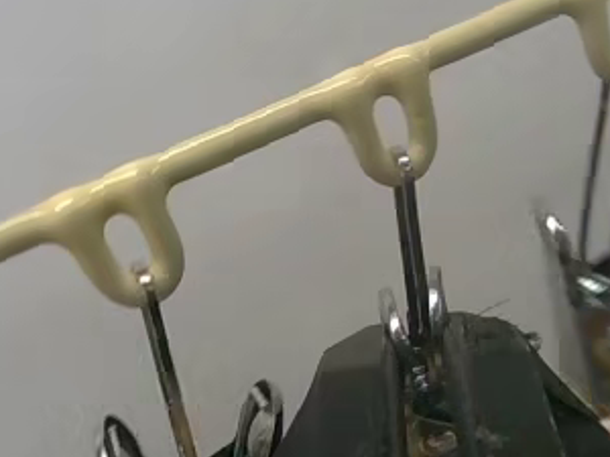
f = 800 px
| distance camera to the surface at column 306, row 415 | 8.2 centimetres |
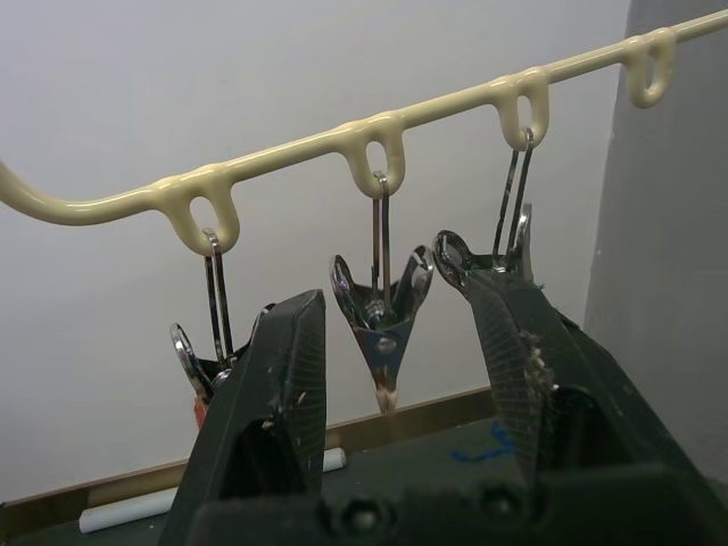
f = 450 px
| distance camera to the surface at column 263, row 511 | 5.4 centimetres |
